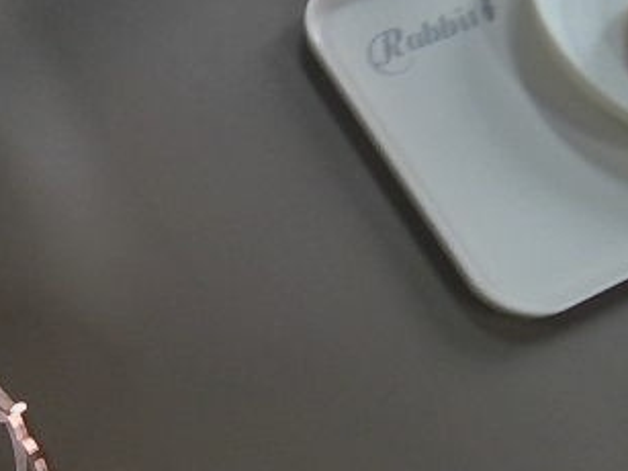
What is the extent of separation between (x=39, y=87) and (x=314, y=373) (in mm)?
205

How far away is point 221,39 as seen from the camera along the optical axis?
52.3 cm

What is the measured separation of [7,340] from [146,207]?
0.312 ft

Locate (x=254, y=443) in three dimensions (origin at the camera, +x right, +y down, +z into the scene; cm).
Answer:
(-2.7, 9.4, 42.7)

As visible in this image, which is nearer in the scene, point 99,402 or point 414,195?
point 99,402

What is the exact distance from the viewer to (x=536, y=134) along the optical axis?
20.74 inches

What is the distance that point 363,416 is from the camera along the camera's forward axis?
44.1 centimetres

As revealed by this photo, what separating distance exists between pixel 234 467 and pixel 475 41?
0.28m

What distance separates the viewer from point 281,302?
18.12 inches

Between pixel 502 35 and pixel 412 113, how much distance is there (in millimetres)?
78

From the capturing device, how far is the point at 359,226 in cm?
48.6

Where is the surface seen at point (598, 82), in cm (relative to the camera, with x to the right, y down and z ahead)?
(14.6, -7.8, 51.4)

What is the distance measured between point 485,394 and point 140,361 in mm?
165

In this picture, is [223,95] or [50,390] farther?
[223,95]

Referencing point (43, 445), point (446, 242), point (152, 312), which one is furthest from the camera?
point (446, 242)

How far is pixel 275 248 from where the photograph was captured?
1.550 feet

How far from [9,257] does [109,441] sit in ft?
0.34

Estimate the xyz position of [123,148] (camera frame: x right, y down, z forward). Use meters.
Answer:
(-0.097, -0.044, 0.483)

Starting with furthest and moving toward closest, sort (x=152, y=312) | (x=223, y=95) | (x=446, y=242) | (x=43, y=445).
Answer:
1. (x=223, y=95)
2. (x=446, y=242)
3. (x=152, y=312)
4. (x=43, y=445)

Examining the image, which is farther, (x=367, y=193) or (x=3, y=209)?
(x=367, y=193)

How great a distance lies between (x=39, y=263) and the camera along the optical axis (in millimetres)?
448

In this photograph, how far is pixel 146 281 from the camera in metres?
0.45

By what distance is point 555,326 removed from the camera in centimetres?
47.9
